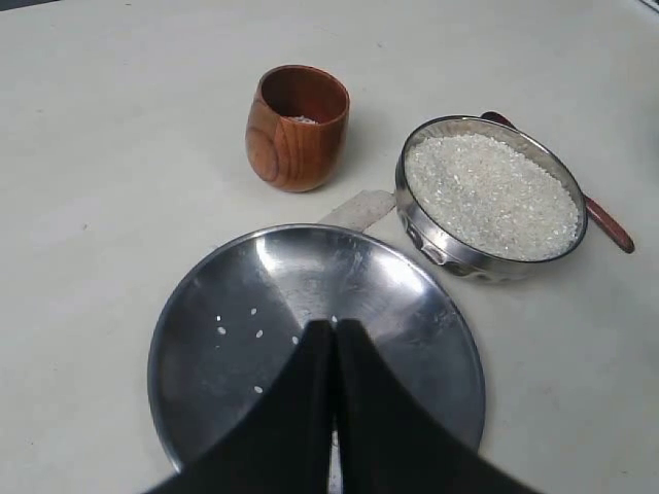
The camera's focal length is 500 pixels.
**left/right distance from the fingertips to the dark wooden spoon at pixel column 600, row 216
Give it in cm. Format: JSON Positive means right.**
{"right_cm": 23.6}

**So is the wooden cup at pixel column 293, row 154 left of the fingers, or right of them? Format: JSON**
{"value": "left"}

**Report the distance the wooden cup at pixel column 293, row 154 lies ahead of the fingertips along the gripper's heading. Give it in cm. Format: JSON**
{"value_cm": 24.8}

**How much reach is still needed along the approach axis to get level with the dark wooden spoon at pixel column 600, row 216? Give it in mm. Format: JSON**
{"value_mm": 319}

